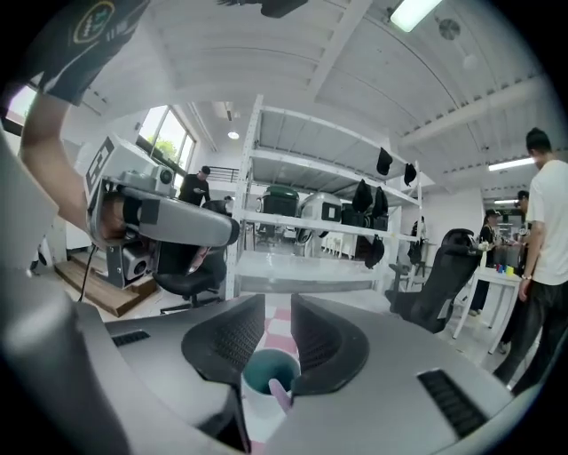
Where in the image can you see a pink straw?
(278, 391)

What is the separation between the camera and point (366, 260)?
1031 millimetres

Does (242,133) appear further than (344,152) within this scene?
Yes

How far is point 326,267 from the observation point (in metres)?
1.173

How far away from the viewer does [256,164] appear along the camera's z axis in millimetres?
975

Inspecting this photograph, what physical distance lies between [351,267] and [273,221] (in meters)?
0.906

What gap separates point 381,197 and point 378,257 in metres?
0.499

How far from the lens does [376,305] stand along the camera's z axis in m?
1.298

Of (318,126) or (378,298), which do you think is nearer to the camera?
(318,126)

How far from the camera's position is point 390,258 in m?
1.681

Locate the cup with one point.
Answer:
(266,371)

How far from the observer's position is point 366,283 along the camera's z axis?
174.5 cm

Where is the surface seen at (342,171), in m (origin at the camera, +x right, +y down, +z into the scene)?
(0.450, -0.434, 0.952)

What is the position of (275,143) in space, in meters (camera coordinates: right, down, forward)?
(-0.092, -0.902, 1.314)

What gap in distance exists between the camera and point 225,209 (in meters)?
1.224

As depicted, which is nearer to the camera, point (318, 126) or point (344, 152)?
point (318, 126)

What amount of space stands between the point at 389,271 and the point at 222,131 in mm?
7077

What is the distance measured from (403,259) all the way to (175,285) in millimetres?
2803

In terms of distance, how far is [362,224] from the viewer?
46.31 inches
